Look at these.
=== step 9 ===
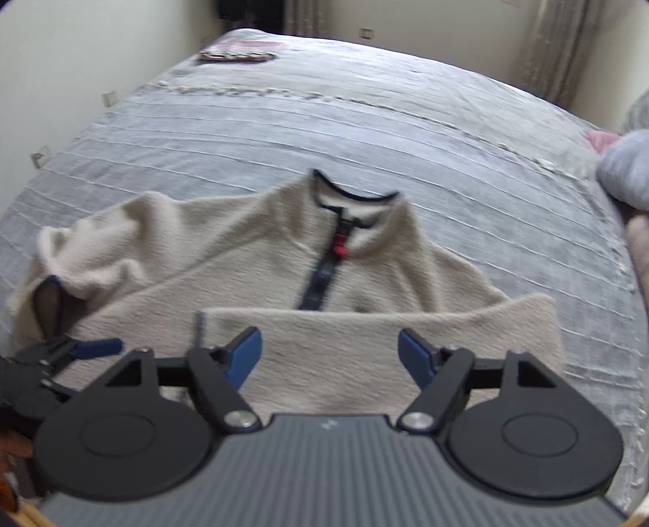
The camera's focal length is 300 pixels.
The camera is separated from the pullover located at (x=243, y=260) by thirty-six centimetres.
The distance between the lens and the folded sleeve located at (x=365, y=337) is thirty centimetres.
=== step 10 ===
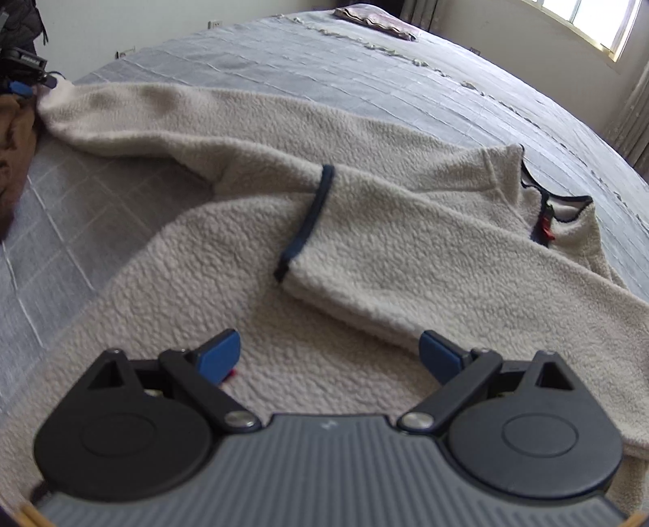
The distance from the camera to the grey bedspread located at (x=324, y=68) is forty-six centimetres.
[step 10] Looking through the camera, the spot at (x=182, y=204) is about twenty-three centimetres away.
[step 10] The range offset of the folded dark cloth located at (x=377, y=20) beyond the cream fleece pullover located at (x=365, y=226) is fifty-nine centimetres.
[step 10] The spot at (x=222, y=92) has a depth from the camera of thirty-two centimetres.
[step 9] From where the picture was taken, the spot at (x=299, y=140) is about fifty-four centimetres away.
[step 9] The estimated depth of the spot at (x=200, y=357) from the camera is nine centimetres.
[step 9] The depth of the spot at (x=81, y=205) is forty-two centimetres.
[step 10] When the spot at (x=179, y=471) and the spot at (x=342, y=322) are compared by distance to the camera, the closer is the spot at (x=179, y=471).
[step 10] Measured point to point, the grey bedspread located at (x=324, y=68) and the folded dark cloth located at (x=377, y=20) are sixty-five centimetres apart.
